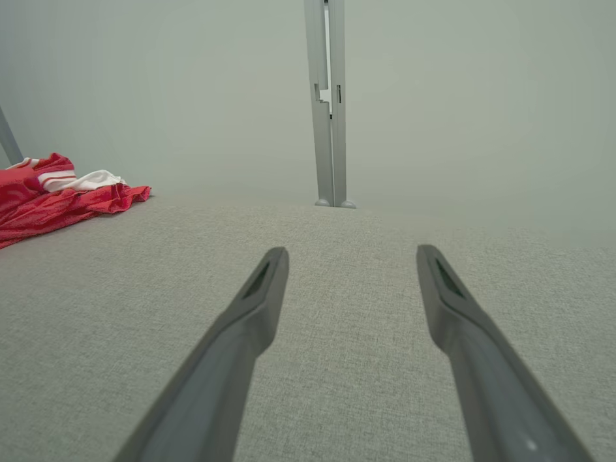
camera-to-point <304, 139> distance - 73.9 centimetres
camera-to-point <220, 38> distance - 68.8 centimetres
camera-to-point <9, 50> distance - 88.7 centimetres
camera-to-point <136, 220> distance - 45.7 centimetres
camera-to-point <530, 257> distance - 31.7 centimetres
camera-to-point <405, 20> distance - 55.7 centimetres
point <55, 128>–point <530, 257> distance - 121.0 centimetres
